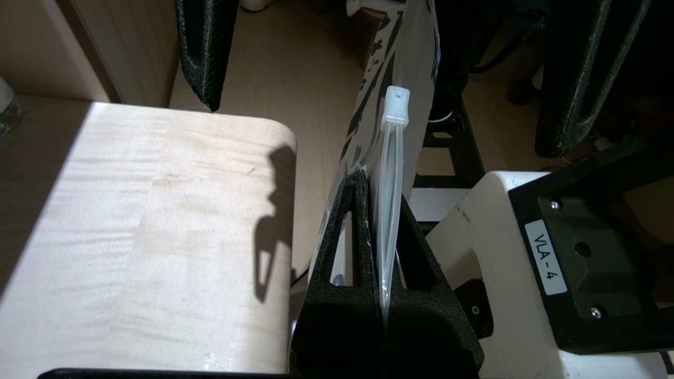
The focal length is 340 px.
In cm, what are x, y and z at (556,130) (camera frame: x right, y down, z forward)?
(6.0, -1.8, 9.3)

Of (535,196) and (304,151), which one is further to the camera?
(304,151)

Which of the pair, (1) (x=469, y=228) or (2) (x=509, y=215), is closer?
(2) (x=509, y=215)

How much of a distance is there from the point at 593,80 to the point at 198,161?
319 mm

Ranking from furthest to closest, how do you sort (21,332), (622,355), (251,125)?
(251,125) → (21,332) → (622,355)

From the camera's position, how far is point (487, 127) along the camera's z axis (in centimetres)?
154.6

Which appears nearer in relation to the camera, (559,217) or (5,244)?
(559,217)

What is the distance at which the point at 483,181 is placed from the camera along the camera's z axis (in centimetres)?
23.8

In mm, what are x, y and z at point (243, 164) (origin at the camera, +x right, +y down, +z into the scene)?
(-95, -29, 342)

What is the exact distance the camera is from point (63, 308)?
0.251 metres

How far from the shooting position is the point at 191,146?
13.43 inches

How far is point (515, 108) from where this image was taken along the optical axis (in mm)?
1651

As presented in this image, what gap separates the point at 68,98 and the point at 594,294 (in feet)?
1.523

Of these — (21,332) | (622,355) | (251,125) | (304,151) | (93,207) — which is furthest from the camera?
(304,151)

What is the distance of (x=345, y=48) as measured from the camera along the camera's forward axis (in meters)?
1.639

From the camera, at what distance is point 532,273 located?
0.186 m

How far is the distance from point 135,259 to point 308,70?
138.6 centimetres

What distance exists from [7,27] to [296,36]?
147.9 centimetres

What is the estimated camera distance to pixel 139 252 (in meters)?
0.281

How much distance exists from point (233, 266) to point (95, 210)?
131 millimetres

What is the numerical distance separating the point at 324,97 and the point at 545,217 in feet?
4.442

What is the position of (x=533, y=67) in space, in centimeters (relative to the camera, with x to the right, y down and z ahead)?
(93.8, -60.8, 162.8)

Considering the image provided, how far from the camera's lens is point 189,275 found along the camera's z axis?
0.280 meters
